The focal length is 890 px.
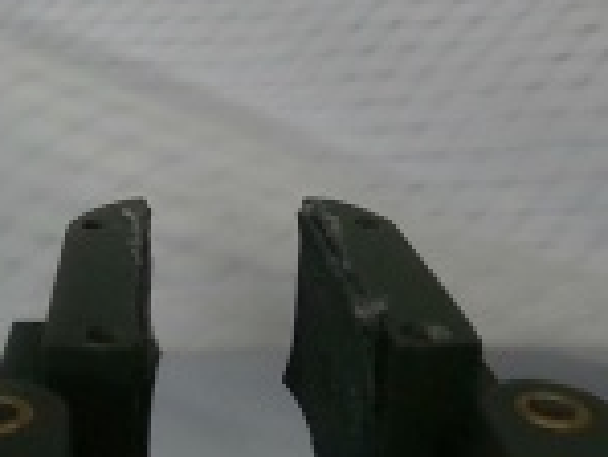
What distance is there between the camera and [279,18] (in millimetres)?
195

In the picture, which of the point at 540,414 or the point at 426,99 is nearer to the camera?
the point at 540,414

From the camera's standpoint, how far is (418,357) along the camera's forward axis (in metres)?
0.077

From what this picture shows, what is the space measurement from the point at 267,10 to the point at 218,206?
0.060m

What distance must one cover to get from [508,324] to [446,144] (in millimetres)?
45

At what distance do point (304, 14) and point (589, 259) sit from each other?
7.8 cm

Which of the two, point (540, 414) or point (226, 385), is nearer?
point (540, 414)

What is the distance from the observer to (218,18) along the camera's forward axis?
0.642 ft

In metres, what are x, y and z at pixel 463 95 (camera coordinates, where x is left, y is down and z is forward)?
(-0.030, -0.026, 0.181)

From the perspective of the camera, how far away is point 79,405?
76mm

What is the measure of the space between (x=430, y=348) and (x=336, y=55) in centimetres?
12.1

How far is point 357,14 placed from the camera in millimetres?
193

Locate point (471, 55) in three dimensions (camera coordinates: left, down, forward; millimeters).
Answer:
(-33, -35, 185)

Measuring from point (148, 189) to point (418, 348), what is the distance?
0.291 ft

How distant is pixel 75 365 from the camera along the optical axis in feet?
0.249

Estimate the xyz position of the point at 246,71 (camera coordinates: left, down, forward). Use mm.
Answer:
(13, -33, 188)

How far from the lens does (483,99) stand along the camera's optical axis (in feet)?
0.590

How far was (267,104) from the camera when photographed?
18.3 cm

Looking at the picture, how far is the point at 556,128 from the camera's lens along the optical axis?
175 millimetres

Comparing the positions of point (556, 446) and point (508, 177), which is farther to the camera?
point (508, 177)
